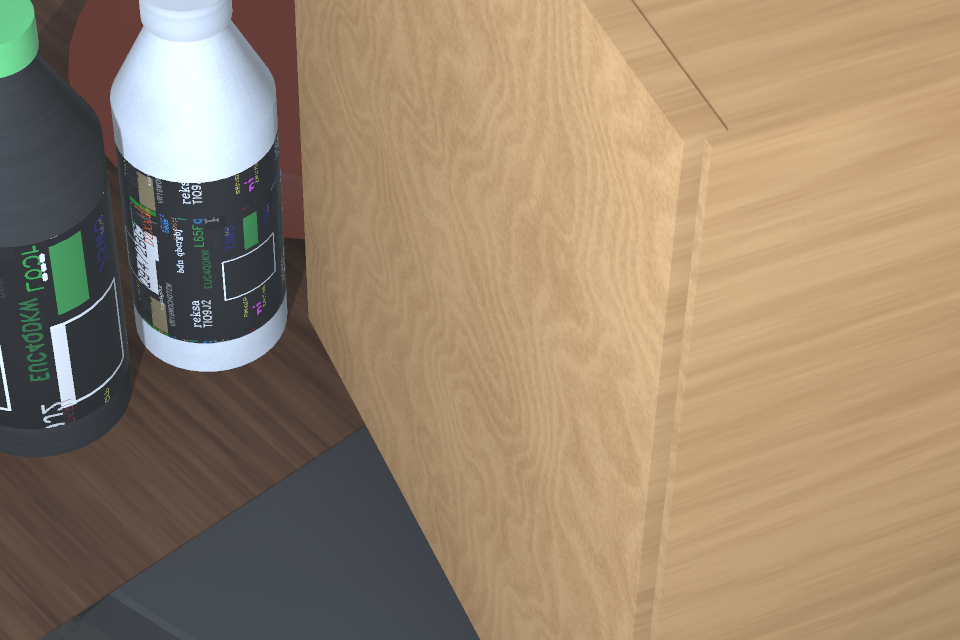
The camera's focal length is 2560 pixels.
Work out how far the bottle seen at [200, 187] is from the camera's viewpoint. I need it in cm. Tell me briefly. It's 85.6cm away.
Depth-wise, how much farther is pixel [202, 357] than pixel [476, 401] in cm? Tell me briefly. Looks like 14.9cm.
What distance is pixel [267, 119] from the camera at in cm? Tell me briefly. About 85.6cm.
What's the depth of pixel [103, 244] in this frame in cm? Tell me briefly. Maybe 84.6cm.
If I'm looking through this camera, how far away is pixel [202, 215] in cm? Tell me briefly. Roughly 86.5cm from the viewpoint.
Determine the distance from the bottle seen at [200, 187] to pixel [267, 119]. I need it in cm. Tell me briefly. About 3.2cm.
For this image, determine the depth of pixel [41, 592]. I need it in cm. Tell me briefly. Its depth is about 85.2cm.
